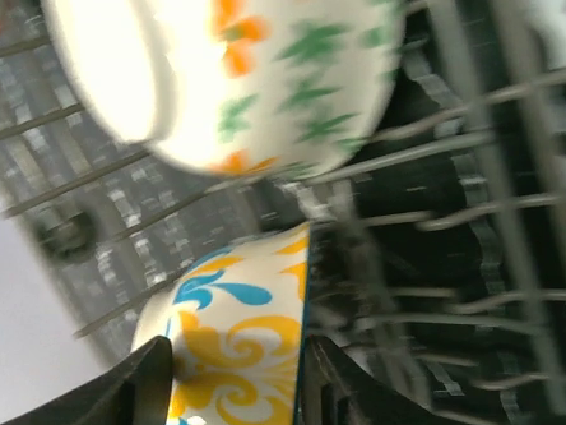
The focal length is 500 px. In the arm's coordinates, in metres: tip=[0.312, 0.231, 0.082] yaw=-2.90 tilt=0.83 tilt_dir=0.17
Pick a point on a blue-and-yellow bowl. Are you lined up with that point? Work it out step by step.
Blue-and-yellow bowl: pixel (232, 424)
Going straight down, the gripper lands at: (237, 344)
Offset right in the image ≈ 0.018 m
Offset up in the image ≈ -0.001 m
Image right, in the arm's axes = (cos(yaw), sin(yaw)) = (cos(-2.90), sin(-2.90)) = (-0.971, -0.239)
Image up, in the arm's axes = (-sin(yaw), cos(yaw)) = (0.239, -0.971)
Move = offset right × image right + offset up × image up = 0.018 × (-0.971, -0.239) + (-0.001) × (0.239, -0.971) = (-0.018, -0.003) m
Goal = tip + move = (0.312, 0.231) + (-0.018, -0.003) = (0.294, 0.228) m
Length of the move = √((-0.018)² + (-0.003)²) = 0.018 m
Lined up (within 0.02 m)? 0.018 < 0.02, so yes
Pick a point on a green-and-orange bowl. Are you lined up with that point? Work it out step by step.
Green-and-orange bowl: pixel (277, 67)
Going straight down, the gripper lands at: (237, 344)
Offset right in the image ≈ -0.021 m, after correcting for the viewing angle (in raw pixels, the point is right of the landing spot)
Offset up in the image ≈ 0.067 m
Image right, in the arm's axes = (cos(yaw), sin(yaw)) = (cos(-2.90), sin(-2.90)) = (-0.971, -0.239)
Image up, in the arm's axes = (-sin(yaw), cos(yaw)) = (0.239, -0.971)
Move = offset right × image right + offset up × image up = -0.021 × (-0.971, -0.239) + 0.067 × (0.239, -0.971) = (0.036, -0.060) m
Goal = tip + move = (0.312, 0.231) + (0.036, -0.060) = (0.348, 0.171) m
Length of the move = √(0.036² + (-0.060)²) = 0.070 m
Lined up (within 0.02 m)? 0.070 ≥ 0.02, so no
